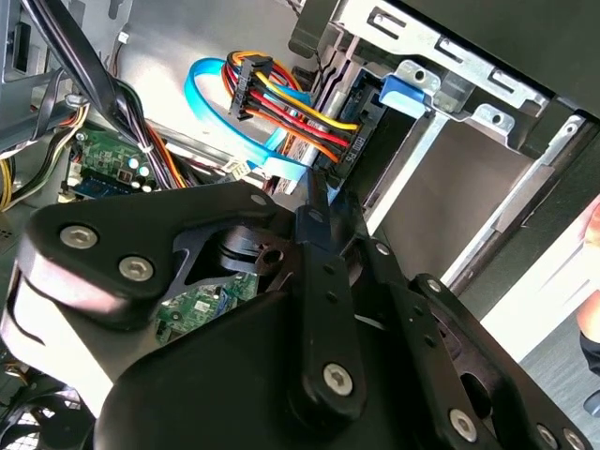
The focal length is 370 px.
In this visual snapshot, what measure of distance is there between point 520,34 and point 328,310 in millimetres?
107

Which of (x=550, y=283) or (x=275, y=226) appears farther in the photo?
(x=550, y=283)

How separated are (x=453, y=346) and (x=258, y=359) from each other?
60mm

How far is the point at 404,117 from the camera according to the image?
0.150m

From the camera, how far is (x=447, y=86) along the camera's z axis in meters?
0.140

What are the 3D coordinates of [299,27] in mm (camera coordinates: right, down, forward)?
(0, -62, 117)

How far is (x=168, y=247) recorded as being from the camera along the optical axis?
7.8cm

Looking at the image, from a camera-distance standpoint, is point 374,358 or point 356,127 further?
point 356,127

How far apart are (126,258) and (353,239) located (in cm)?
7.6

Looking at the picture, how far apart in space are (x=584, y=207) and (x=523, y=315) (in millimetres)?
314

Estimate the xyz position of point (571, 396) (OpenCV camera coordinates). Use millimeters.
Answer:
(1291, 821, 1738)

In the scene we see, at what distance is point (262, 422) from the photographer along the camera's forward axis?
0.196 ft

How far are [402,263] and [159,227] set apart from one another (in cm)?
20.1

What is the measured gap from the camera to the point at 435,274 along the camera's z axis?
0.211m

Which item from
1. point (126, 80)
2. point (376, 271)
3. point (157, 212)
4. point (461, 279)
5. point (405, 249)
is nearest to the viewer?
point (157, 212)

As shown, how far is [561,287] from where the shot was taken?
1.264ft

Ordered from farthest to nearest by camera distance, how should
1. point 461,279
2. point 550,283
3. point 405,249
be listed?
point 550,283 → point 405,249 → point 461,279

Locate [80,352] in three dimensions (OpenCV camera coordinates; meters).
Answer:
(-0.038, 0.023, 0.064)

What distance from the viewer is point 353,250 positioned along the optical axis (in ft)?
0.411

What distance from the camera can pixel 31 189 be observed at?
0.298m

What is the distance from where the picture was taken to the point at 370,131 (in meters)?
0.148

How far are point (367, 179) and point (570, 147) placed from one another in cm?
7.7
